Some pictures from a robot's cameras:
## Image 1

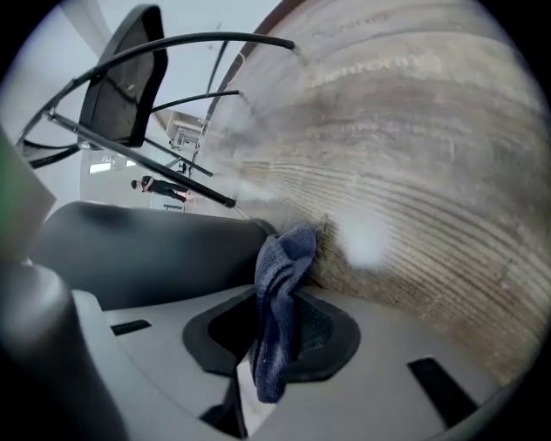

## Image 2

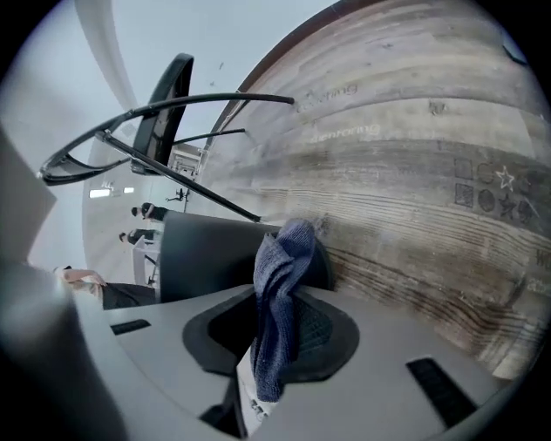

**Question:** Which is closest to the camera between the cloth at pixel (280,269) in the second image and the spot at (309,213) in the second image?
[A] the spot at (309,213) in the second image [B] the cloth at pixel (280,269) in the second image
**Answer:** B

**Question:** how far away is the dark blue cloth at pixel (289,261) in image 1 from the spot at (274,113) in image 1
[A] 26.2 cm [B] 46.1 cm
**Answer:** A

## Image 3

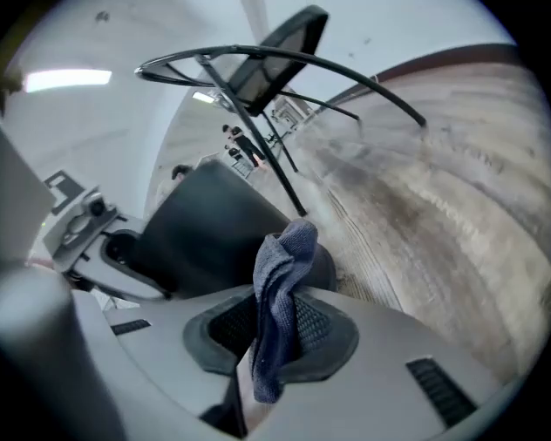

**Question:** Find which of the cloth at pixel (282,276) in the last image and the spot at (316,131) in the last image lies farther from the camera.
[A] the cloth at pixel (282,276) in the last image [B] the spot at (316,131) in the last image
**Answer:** B

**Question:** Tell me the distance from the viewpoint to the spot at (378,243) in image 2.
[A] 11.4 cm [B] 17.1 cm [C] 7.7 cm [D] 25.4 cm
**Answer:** B

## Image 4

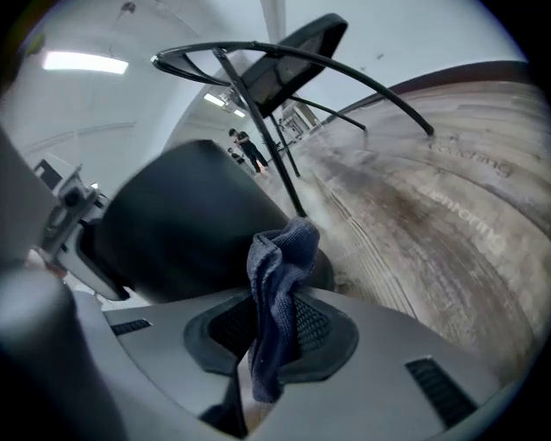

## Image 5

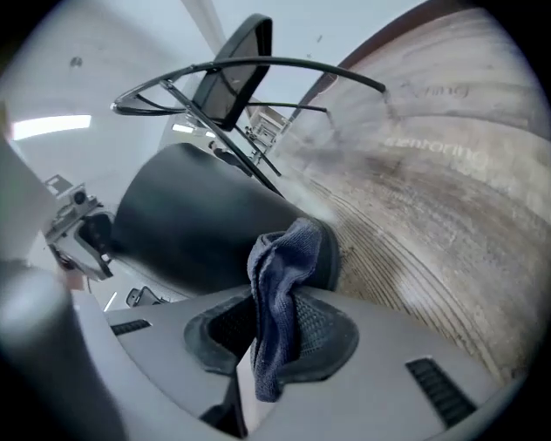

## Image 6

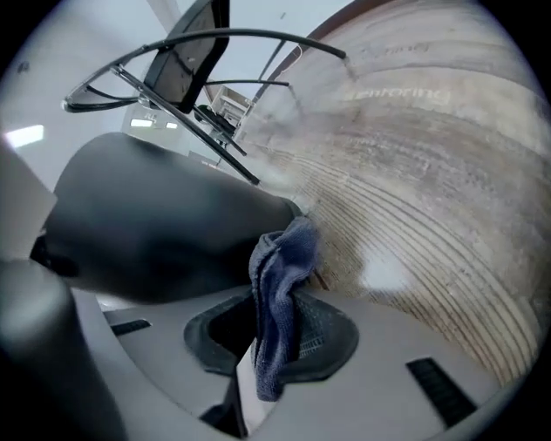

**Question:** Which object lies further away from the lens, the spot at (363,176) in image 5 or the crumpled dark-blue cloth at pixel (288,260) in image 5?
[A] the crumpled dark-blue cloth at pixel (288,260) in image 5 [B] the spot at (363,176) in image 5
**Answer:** B

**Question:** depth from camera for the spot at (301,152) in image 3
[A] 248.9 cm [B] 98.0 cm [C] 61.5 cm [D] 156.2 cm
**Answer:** B

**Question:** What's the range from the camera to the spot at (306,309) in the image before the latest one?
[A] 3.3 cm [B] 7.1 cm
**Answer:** B

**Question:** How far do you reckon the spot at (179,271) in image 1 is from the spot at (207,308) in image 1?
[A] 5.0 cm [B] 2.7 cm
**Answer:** A

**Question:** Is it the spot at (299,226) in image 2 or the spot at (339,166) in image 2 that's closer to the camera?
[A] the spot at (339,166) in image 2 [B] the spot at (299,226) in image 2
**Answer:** B

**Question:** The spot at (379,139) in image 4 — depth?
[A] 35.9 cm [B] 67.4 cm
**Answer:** A

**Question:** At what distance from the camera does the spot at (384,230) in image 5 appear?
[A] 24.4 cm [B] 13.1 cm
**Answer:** B

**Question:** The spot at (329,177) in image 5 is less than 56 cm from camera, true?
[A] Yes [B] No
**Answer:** A

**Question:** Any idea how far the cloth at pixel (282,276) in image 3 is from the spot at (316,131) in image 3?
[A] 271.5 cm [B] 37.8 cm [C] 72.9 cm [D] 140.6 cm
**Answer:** D

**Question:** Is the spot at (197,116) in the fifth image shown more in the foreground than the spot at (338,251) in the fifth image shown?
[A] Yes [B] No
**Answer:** B

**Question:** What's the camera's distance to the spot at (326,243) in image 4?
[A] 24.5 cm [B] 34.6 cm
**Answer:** A

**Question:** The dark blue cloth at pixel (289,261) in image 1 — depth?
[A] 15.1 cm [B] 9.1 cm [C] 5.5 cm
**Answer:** B

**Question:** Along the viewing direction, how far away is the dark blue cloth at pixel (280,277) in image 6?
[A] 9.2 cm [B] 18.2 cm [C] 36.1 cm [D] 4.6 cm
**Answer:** A

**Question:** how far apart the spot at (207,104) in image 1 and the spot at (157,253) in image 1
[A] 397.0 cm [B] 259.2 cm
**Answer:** B

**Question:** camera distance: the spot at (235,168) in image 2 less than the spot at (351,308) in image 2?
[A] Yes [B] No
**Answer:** B

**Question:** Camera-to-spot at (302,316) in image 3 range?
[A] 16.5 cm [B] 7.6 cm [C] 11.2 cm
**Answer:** B

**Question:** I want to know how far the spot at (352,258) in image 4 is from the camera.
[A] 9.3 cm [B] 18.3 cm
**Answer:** B

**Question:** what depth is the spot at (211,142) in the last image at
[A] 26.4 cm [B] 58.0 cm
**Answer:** A

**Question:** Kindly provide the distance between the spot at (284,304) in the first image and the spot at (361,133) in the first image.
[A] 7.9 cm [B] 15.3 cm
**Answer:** B

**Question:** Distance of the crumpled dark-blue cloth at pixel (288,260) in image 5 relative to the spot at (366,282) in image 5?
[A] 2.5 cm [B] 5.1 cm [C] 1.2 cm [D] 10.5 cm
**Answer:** D

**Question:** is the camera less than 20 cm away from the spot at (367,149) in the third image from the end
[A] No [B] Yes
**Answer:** A

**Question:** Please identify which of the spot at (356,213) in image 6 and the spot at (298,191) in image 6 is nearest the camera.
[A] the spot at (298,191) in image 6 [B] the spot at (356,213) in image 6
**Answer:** B

